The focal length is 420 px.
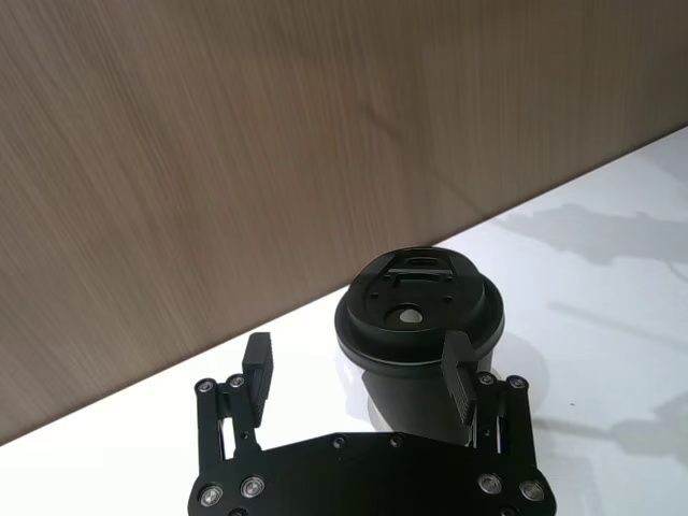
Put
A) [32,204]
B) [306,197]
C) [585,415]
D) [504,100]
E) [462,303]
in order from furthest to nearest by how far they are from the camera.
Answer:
[504,100] → [306,197] → [32,204] → [585,415] → [462,303]

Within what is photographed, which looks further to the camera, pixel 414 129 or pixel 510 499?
pixel 414 129

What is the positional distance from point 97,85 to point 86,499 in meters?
0.28

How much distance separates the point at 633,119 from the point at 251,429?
62.4cm

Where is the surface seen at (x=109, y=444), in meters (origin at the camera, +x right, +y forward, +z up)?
(-0.177, 0.316, -0.139)

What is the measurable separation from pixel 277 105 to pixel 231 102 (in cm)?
3.7

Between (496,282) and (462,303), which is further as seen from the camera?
(496,282)

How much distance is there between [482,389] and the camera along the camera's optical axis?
150 mm

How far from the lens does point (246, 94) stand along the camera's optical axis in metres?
0.33

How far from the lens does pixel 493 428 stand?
0.461 feet

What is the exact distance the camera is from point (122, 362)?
359 mm

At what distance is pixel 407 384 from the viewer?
0.20 meters

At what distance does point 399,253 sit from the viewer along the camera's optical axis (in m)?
0.25

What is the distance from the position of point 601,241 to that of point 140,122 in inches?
16.42

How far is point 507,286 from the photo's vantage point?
1.217ft

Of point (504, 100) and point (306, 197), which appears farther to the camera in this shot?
point (504, 100)

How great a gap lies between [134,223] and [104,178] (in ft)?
0.12

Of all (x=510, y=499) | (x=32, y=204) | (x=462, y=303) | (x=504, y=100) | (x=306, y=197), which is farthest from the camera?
(x=504, y=100)

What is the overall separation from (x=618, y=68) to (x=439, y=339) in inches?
19.42

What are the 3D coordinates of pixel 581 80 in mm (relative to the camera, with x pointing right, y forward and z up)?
(270, 475, 204)

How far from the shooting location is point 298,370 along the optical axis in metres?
0.34

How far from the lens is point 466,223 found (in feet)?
1.57

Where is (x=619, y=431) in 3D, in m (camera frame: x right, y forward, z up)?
(0.159, 0.241, -0.099)
